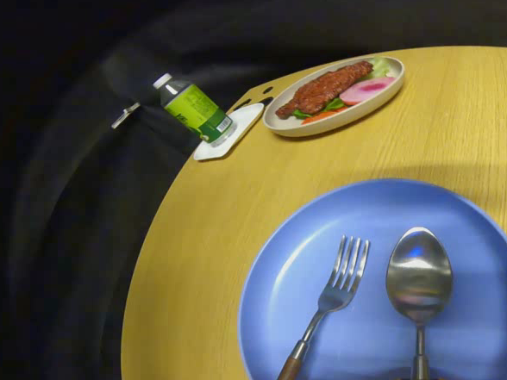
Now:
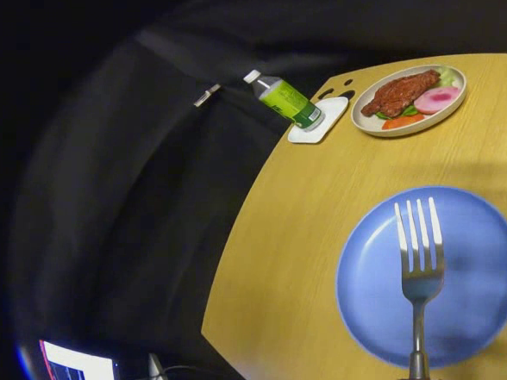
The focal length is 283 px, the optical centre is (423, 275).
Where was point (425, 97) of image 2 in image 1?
[354, 89]
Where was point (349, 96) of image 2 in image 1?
[266, 102]
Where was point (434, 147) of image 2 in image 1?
[365, 141]
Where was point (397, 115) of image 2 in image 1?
[319, 111]
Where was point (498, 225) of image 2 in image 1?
[474, 224]
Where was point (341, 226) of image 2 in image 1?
[249, 251]
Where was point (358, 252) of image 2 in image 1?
[270, 284]
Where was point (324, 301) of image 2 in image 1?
[237, 359]
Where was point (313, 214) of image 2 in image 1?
[215, 240]
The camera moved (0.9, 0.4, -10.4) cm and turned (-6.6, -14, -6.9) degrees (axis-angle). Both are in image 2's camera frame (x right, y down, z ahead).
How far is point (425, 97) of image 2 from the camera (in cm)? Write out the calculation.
Match in image 1: (354, 89)
Lens distortion: too large to triangulate
Depth: about 36.8 cm
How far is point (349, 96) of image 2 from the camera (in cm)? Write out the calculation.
Match in image 1: (266, 102)
Lens distortion: too large to triangulate
Depth: about 46.9 cm
